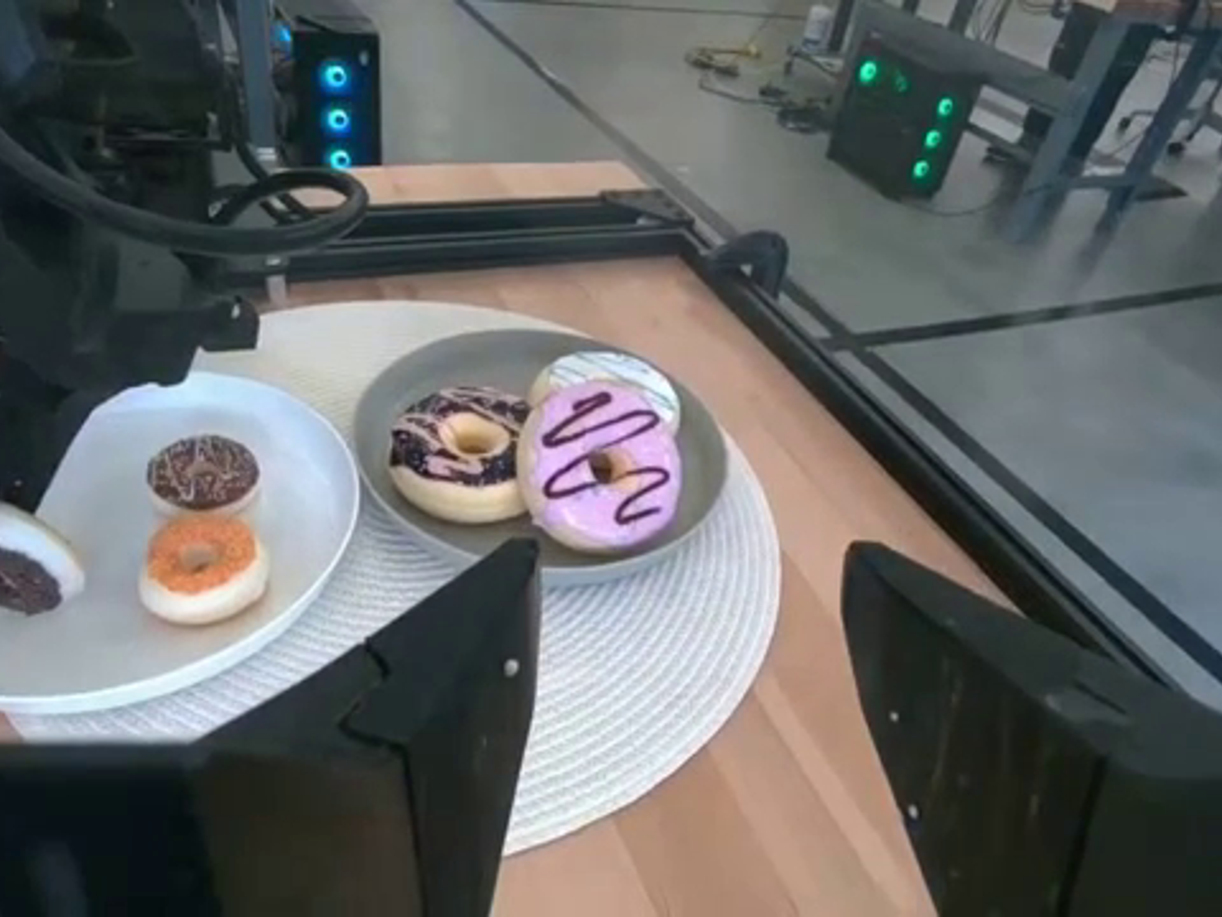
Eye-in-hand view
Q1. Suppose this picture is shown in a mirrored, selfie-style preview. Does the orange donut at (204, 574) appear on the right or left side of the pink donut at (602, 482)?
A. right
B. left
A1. A

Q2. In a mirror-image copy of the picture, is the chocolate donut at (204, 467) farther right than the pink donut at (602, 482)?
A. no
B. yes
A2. B

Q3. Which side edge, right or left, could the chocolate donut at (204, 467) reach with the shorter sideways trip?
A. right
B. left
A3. B

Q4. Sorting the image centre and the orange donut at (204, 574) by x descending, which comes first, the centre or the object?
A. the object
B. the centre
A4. B

